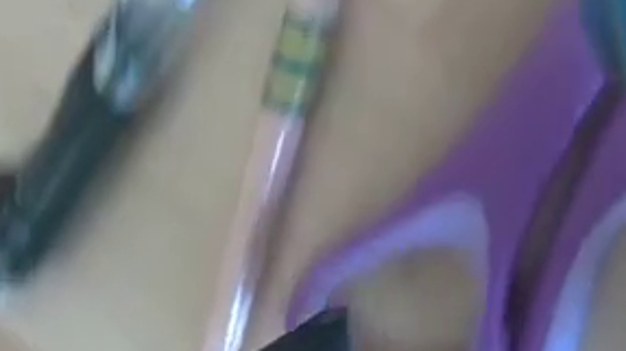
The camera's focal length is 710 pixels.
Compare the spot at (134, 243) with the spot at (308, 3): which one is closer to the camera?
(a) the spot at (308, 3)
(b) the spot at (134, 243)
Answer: a
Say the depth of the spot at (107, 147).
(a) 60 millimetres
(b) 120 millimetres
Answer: b
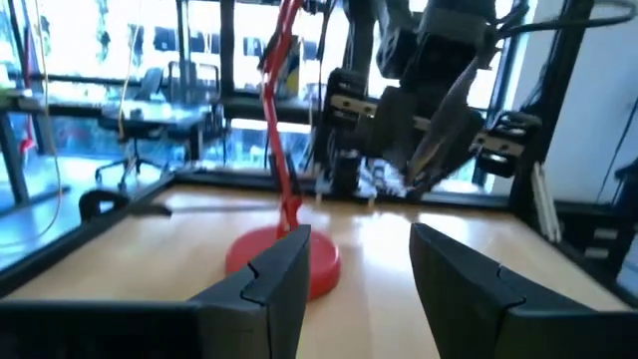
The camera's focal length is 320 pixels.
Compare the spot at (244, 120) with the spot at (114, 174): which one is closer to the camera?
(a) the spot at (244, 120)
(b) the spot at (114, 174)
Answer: a
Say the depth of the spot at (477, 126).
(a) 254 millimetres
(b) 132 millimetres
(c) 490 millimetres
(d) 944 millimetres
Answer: a
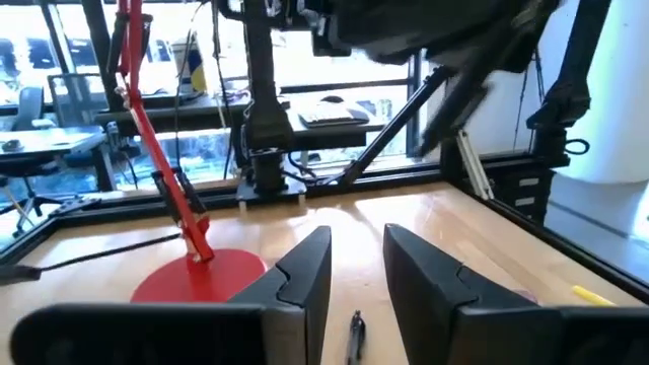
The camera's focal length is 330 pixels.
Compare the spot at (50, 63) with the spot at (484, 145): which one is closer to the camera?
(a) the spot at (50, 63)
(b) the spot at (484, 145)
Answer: a
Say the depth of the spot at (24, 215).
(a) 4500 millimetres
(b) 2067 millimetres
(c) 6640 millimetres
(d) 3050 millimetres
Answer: b
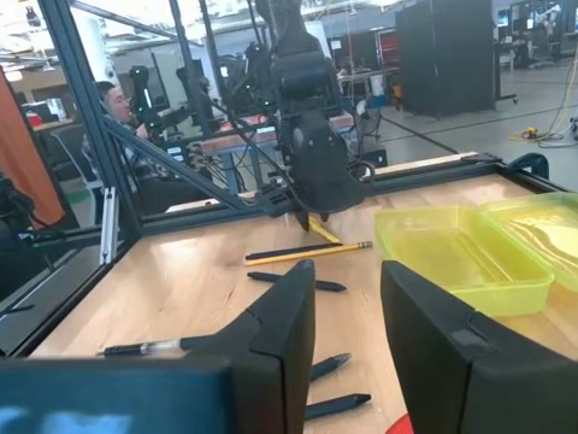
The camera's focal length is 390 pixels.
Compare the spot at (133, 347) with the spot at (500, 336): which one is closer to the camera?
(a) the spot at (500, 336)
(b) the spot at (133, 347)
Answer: a
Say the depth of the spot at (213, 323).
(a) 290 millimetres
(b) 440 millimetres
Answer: b
